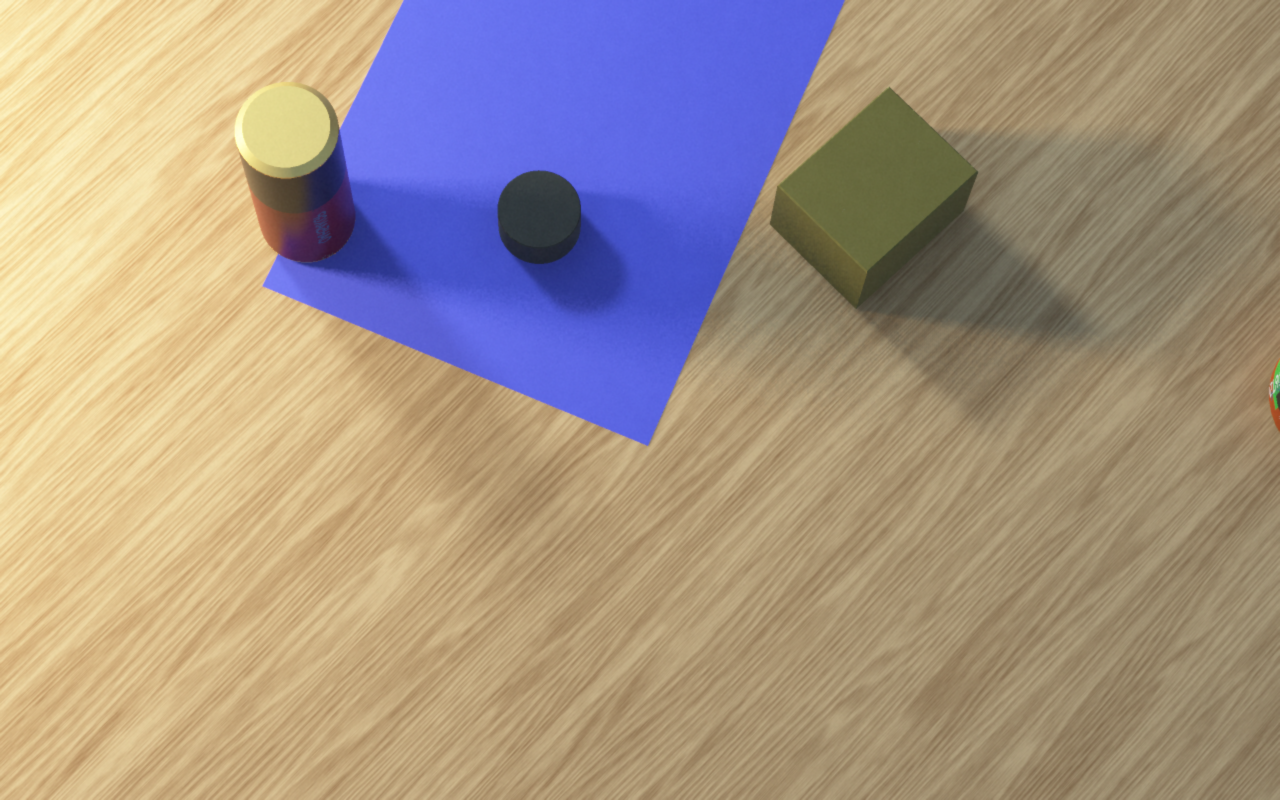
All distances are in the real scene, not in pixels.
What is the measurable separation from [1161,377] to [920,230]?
0.159 meters

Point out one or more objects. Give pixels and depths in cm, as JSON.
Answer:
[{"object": "cylinder", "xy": [539, 217], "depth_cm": 155.6}, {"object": "box", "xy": [872, 197], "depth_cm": 152.9}]

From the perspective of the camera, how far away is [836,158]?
5.036 ft

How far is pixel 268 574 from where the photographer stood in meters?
1.520

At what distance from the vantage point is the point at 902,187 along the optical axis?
153.1 centimetres

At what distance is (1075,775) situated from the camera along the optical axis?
1500 mm

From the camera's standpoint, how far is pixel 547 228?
155.5 cm

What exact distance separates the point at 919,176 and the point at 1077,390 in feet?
0.489

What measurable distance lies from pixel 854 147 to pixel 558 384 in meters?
0.206

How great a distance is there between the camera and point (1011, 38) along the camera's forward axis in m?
1.625

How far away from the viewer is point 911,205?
152.8 centimetres

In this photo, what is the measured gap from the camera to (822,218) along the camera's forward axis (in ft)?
5.002

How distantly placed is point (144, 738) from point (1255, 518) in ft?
1.990

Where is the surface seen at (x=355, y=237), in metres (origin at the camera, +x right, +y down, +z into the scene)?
(-0.158, -0.090, 1.578)

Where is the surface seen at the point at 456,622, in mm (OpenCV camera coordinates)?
(-98, 118, 1515)
